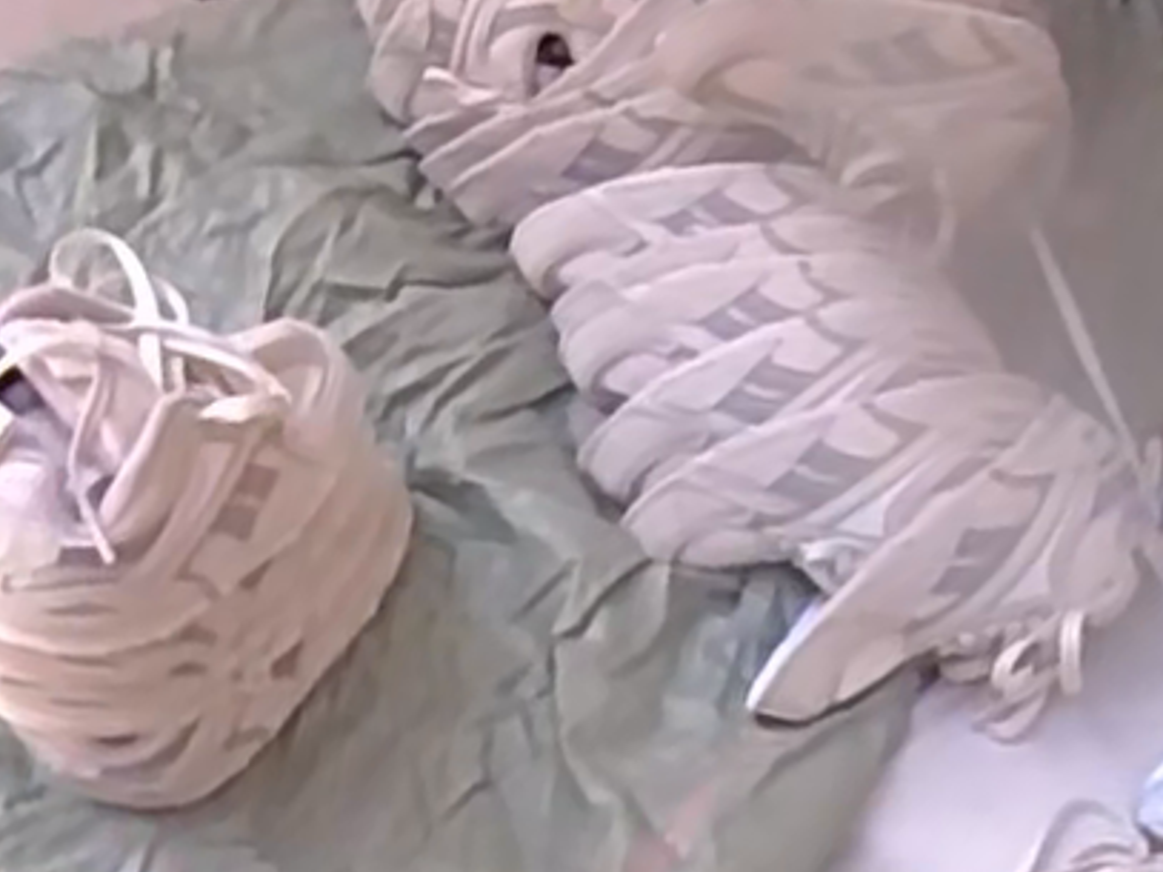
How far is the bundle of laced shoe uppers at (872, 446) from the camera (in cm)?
91.9
